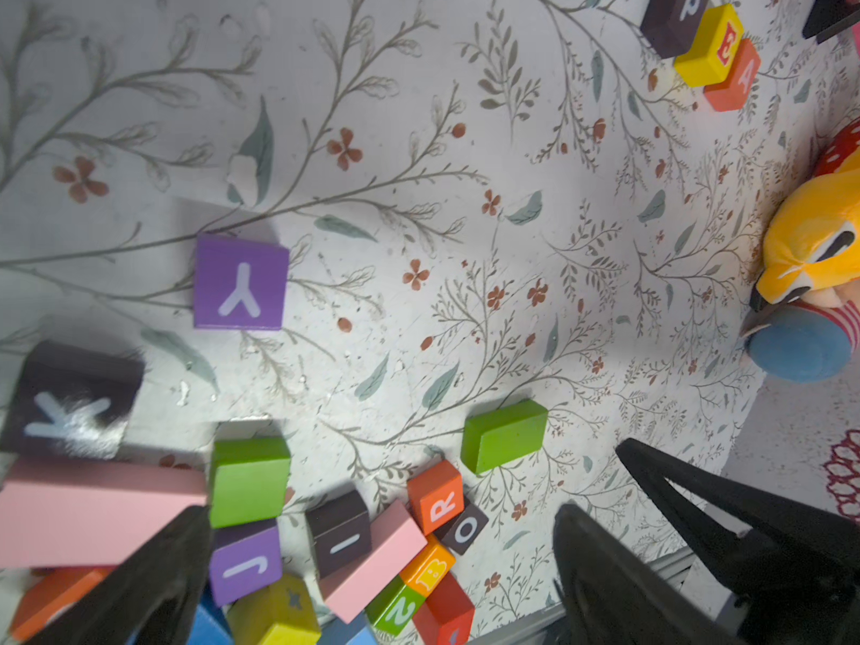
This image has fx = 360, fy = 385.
- Printed on a clear overhead transparency and flipped over, which side of the green block at x=503, y=435 would the cube at x=338, y=522 show up on, left or right?
- right
- Which side of the cube at x=338, y=522, left or right from the camera's view, can a gripper come in from sideways with no risk of bumping the green block at x=503, y=435?
- left
